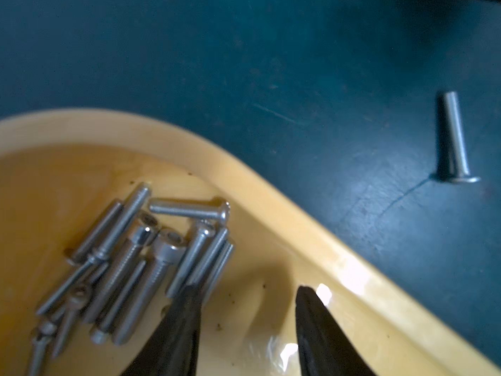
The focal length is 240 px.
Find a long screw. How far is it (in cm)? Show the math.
Pixel: (202, 229)
Opposite edges: (169, 297), (207, 222)
Size in the image = sqrt((207 - 169)^2 + (297 - 222)^2) = 84 px
True size: about 3.3 cm
Distance from the camera = focal length * true size / size in the image = 240 * 3.3 / 84 = 9.4 cm
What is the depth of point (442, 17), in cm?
10.1
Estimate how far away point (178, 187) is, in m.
0.099
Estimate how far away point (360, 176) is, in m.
0.101
